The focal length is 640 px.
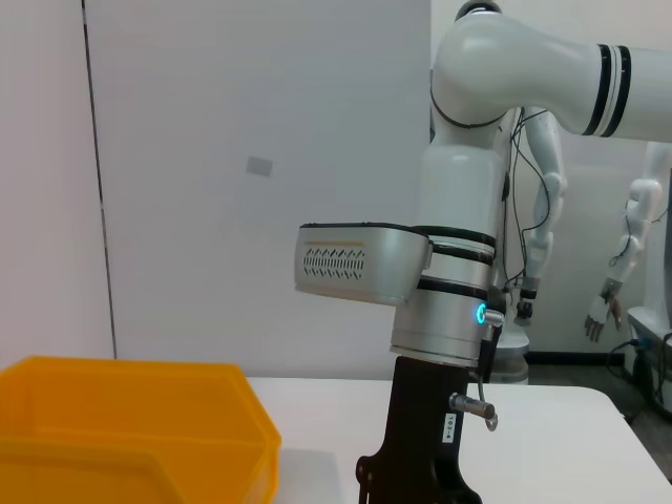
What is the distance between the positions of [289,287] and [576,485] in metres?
0.388

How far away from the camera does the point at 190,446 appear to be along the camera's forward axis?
511mm

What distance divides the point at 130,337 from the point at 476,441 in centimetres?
44.7

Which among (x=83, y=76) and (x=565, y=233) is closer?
(x=83, y=76)

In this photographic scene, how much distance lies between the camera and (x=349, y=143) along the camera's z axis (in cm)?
74.8

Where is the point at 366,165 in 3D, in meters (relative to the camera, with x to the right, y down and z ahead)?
(0.045, -0.105, 0.752)

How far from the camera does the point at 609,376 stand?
107.29 inches

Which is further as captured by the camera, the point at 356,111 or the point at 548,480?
the point at 356,111

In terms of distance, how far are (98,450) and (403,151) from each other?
0.489 metres

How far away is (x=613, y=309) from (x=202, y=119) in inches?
82.37

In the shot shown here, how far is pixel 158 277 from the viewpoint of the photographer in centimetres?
80.1

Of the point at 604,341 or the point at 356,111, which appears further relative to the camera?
the point at 604,341

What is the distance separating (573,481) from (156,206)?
0.541 metres

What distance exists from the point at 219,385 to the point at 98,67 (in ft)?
1.485

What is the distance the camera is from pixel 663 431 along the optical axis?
230.0 cm

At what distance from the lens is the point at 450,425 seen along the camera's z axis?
0.417 metres

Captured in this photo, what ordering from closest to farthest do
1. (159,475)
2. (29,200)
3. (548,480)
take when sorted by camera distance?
(159,475) < (548,480) < (29,200)

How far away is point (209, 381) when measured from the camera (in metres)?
0.502

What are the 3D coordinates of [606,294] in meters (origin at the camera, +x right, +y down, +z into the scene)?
(1.005, 0.145, 2.335)

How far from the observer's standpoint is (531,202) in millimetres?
2487

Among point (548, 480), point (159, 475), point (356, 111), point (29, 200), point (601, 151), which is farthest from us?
point (601, 151)

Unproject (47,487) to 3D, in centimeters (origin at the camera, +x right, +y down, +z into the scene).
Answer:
(-17.3, 14.4, 39.8)

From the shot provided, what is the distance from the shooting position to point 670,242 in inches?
97.91
